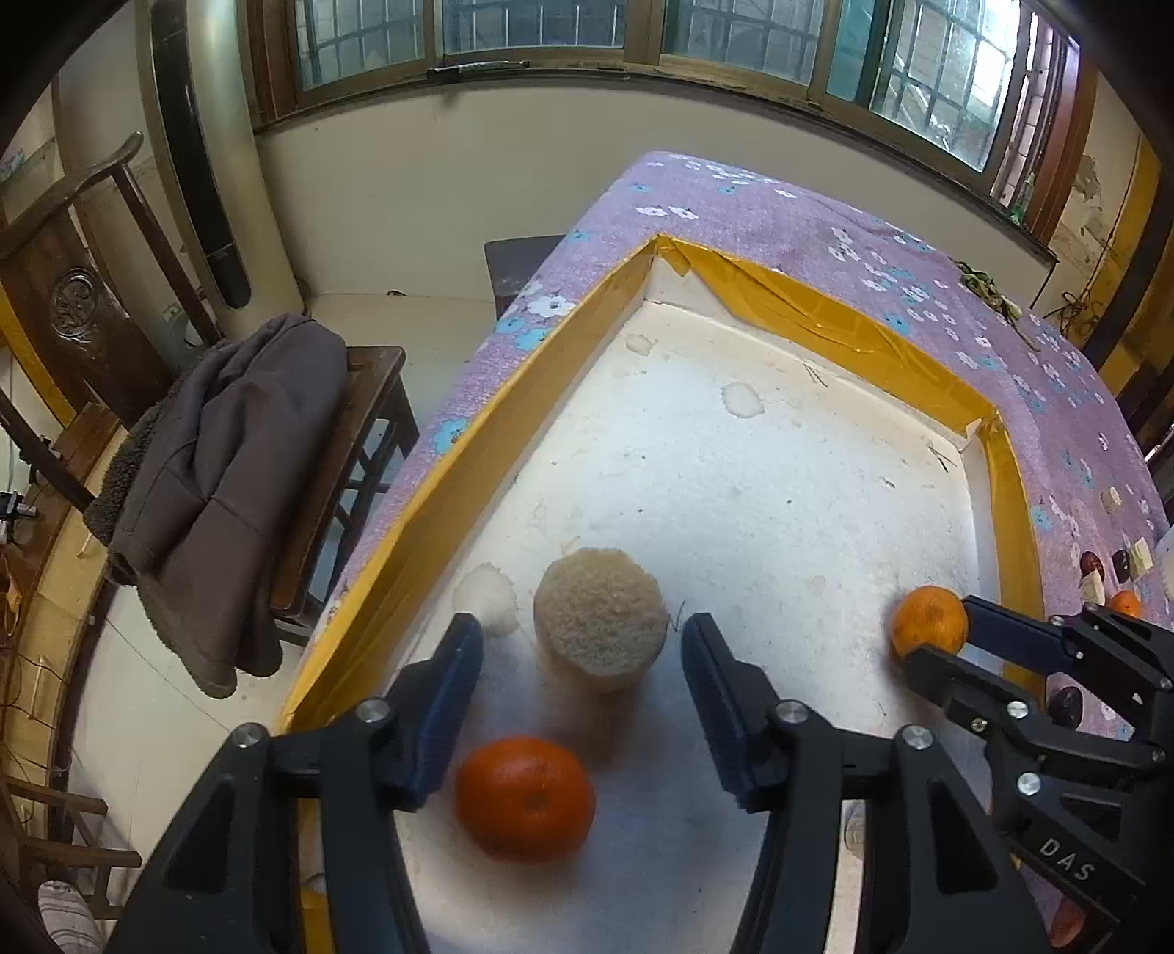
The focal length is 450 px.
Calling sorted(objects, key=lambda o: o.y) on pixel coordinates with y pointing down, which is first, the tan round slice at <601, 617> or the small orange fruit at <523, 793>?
The tan round slice.
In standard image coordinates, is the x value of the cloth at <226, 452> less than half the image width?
Yes.
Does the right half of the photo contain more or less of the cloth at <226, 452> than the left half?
Less.
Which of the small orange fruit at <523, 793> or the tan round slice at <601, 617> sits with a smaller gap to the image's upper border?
The tan round slice.
